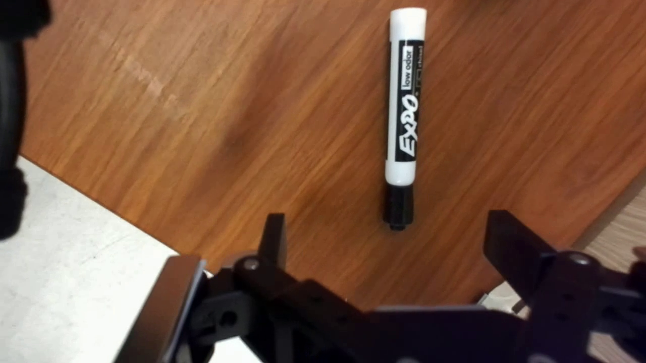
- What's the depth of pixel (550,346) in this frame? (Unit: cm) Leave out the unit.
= 7.6
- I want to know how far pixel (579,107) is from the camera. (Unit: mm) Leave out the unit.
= 212
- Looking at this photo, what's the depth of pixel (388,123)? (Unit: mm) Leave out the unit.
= 204
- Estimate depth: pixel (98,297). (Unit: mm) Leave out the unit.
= 894
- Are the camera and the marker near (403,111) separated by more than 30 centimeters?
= nope
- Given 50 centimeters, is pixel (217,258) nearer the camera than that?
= yep
